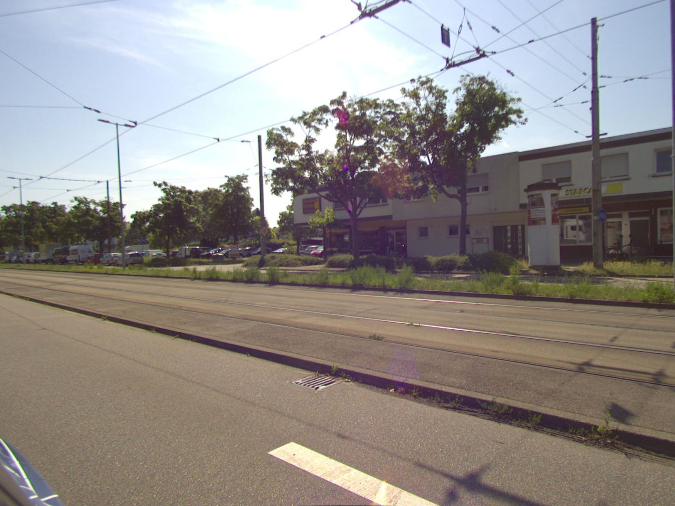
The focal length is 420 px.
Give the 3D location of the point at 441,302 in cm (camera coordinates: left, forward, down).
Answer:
(-266, 1060, 121)

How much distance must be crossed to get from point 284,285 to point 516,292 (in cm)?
875

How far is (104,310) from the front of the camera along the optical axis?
11.5 metres

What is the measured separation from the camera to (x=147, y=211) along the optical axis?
158 feet

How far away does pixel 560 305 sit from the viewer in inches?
366

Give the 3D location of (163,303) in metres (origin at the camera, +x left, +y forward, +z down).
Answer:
(5.06, 12.41, 1.44)

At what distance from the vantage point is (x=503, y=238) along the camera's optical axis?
30.1 metres

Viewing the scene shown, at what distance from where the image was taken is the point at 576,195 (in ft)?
81.0

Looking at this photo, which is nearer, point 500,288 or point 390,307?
point 390,307

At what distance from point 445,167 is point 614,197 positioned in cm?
1028

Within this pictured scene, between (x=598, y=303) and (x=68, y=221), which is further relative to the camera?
(x=68, y=221)

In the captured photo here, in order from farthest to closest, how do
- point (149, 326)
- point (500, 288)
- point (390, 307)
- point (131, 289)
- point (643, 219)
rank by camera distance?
point (643, 219)
point (131, 289)
point (500, 288)
point (390, 307)
point (149, 326)

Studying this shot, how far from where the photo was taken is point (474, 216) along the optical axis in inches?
1221

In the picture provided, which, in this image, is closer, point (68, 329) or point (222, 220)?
point (68, 329)

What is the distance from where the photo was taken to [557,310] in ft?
28.6

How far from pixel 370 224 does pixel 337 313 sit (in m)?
29.0

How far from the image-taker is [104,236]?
5988cm

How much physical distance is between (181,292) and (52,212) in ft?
238

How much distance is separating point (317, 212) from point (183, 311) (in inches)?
1155

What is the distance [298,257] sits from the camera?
38375 mm

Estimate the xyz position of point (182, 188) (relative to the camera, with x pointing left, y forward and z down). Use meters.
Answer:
(17.50, 48.19, -7.09)

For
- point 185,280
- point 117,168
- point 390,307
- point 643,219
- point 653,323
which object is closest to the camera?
point 653,323

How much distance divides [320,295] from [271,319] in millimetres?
4141
